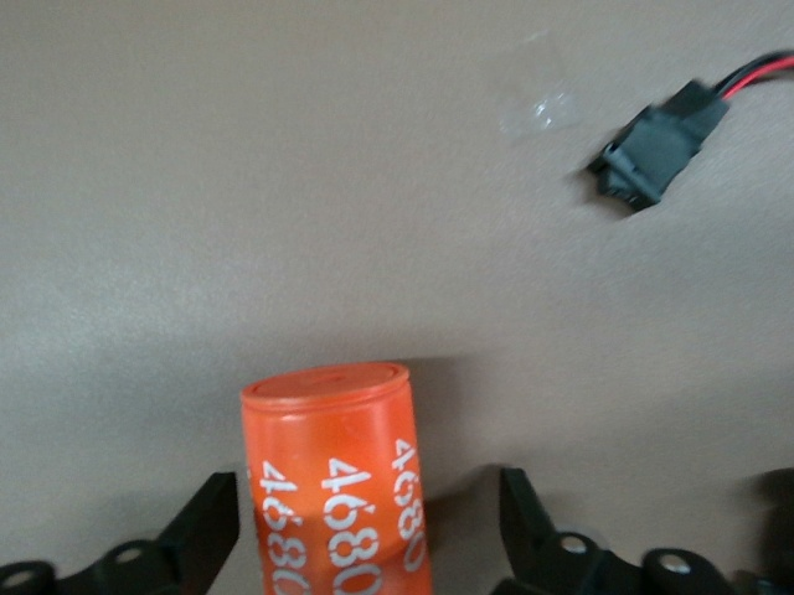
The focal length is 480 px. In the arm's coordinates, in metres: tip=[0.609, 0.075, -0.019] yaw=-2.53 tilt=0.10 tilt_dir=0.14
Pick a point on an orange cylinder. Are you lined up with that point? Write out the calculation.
Orange cylinder: at (329, 430)
Where the gripper would land: (370, 484)
Offset right in the image ≈ -0.002 m
Offset up in the image ≈ 0.034 m
Image right, in the arm's axes = (cos(yaw), sin(yaw)) = (cos(-2.53), sin(-2.53)) = (-0.819, -0.574)
Image up, in the arm's axes = (-sin(yaw), cos(yaw)) = (0.574, -0.819)
Move = offset right × image right + offset up × image up = -0.002 × (-0.819, -0.574) + 0.034 × (0.574, -0.819) = (0.021, -0.027) m
Target = tip + move = (0.609, 0.075) + (0.021, -0.027) = (0.630, 0.048) m
Length of the move = √(0.021² + (-0.027)²) = 0.034 m
Lined up (within 0.02 m)? 0.034 ≥ 0.02, so no
